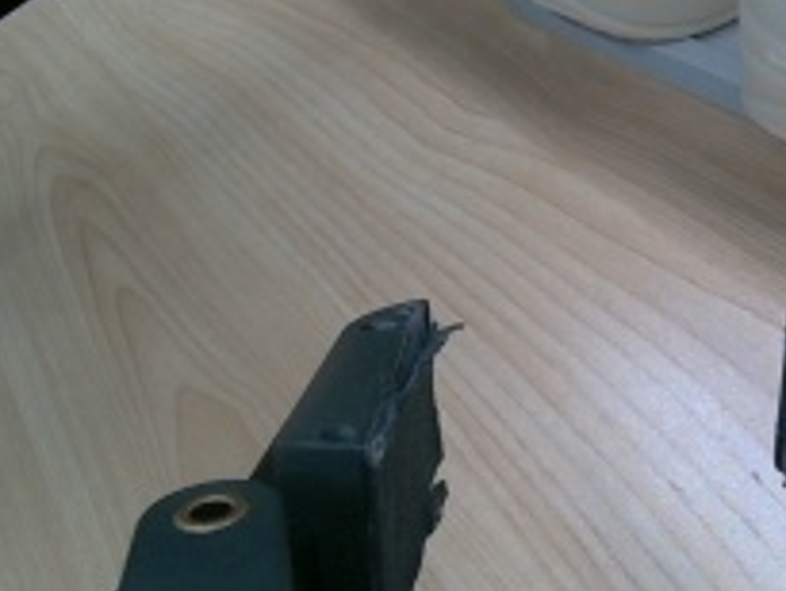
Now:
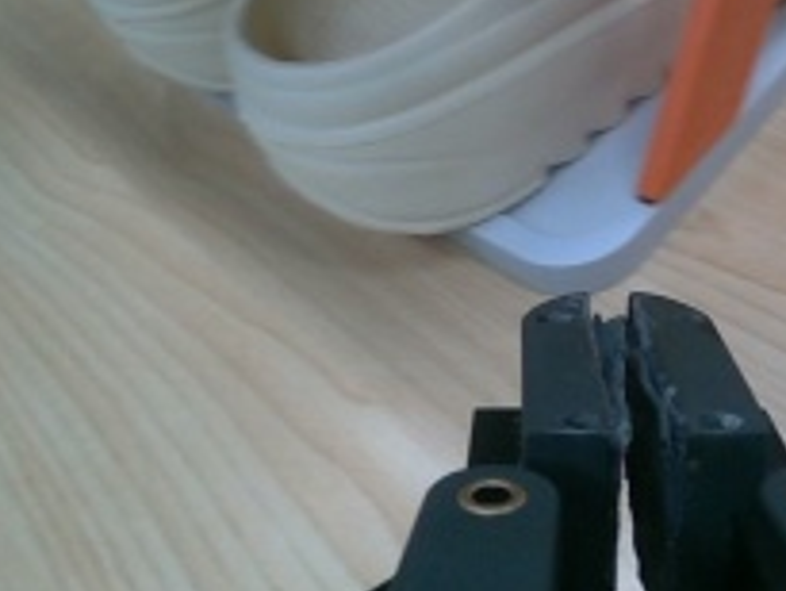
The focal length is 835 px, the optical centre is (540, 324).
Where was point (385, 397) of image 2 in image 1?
out of view
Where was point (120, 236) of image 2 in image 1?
[528, 192]
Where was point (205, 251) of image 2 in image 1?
[634, 212]
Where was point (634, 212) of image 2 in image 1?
out of view
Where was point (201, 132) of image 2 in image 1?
[598, 84]
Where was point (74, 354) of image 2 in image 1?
[503, 318]
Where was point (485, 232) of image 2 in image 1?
out of view
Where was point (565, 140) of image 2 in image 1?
out of view
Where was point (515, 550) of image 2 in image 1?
on the gripper
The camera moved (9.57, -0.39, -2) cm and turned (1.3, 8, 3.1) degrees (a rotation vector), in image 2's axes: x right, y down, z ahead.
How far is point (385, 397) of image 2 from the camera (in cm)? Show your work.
Same point in image 1: out of view, so can't triangulate
Estimated depth ~ 21.2 cm
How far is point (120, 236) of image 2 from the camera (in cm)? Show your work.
Same point in image 1: (528, 192)
Lens distortion: small
With the camera's turn undone = (528, 192) rotated by (-1.3, -8, -3.1) degrees = (404, 214)
Parallax in x = 404 - 120 = 284 px
Pixels from centre = 404 - 540 = -136 px
Depth = (focal length * move right - pixels from centre * move ahead) / parallax = (835 * 9.57 - (-136) * (-2)) / 284 = (7990.95 - 272) / 284 = 7718.95 / 284 = 27.2 cm
